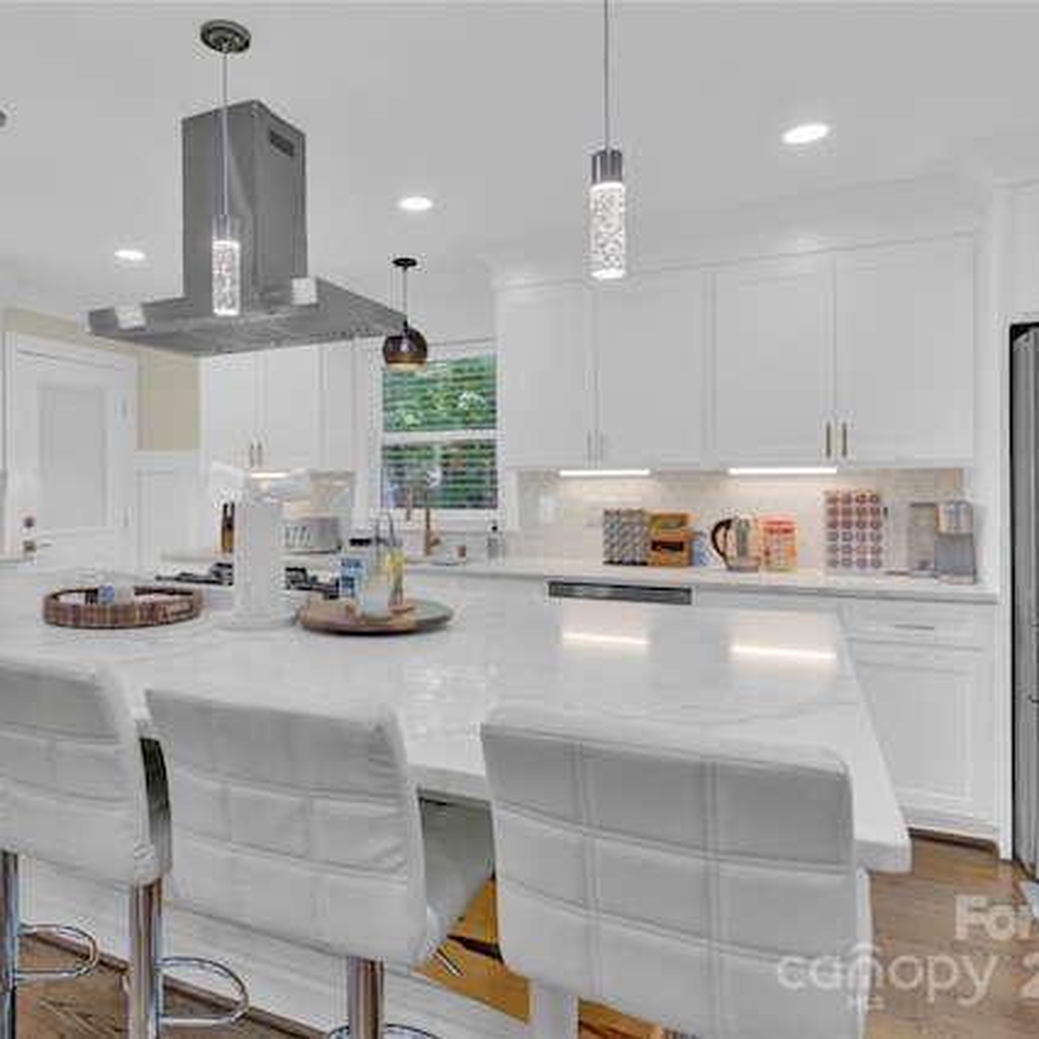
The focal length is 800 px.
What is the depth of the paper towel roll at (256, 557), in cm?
207.2
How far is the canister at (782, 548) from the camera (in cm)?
362.7
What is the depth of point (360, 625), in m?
1.976
